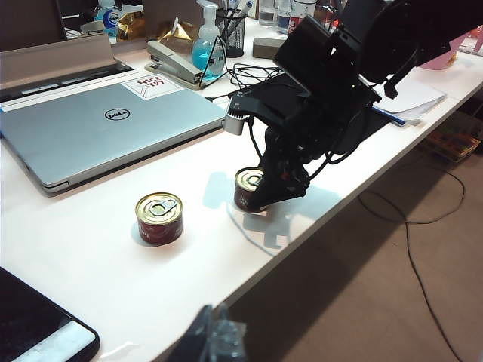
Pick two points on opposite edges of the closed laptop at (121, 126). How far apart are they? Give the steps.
True size ≈ 32.1 cm
Opposite edges: (18, 155), (211, 102)
Size in pixels = √((211 - 18)² + (155 - 102)²) = 200 px
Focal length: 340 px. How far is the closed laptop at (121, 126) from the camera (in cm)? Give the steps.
Depth = focal length × true size / size in pixels = 340 × 32.1 / 200 = 54.6 cm
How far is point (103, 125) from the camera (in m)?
0.555
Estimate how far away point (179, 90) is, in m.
0.678
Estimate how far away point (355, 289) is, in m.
1.335
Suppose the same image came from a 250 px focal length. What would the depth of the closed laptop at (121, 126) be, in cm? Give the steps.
Depth = focal length × true size / size in pixels = 250 × 32.1 / 200 = 40.1 cm
